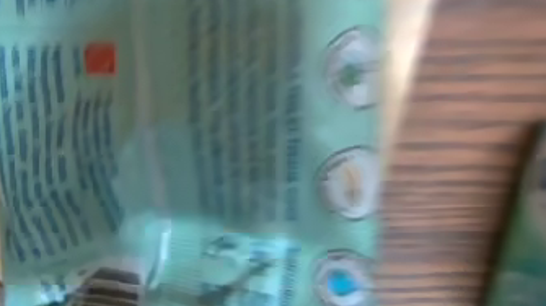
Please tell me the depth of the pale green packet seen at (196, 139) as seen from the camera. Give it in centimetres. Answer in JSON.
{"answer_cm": 9.0}
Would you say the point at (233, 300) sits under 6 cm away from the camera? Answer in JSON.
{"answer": false}
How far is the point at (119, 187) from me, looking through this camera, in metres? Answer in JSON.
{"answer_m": 0.093}
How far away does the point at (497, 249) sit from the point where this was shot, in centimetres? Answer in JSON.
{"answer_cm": 14.4}
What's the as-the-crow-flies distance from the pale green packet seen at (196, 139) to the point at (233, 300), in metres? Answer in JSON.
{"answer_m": 0.033}
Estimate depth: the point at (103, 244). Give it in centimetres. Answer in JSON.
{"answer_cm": 9.8}
